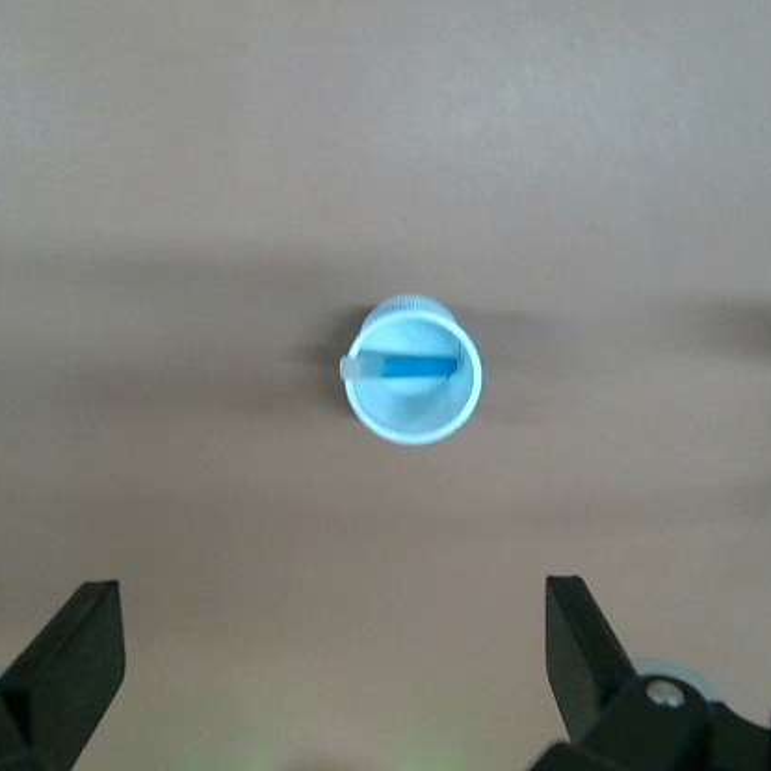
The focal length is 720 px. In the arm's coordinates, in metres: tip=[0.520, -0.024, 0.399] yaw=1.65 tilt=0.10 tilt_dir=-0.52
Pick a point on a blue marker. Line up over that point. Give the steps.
Blue marker: at (415, 365)
Going straight down, the gripper lands at: (388, 318)
Error right in the picture: about 0.018 m
Error up in the picture: about -0.045 m
Picture right, in the arm's axes = (cos(yaw), sin(yaw)) = (cos(1.65), sin(1.65)) = (-0.079, 0.997)
Picture up, in the arm's axes = (-sin(yaw), cos(yaw)) = (-0.997, -0.079)
Move = error right * picture right + error up * picture up = 0.018 * (-0.079, 0.997) + (-0.045) * (-0.997, -0.079) = (0.043, 0.022) m
New position = tip + move = (0.520, -0.024) + (0.043, 0.022) = (0.563, -0.002) m
Distance to move = sqrt(0.043^2 + 0.022^2) = 0.048 m
Lined up before the move (within 0.02 m)? 0.048 >= 0.02, so no
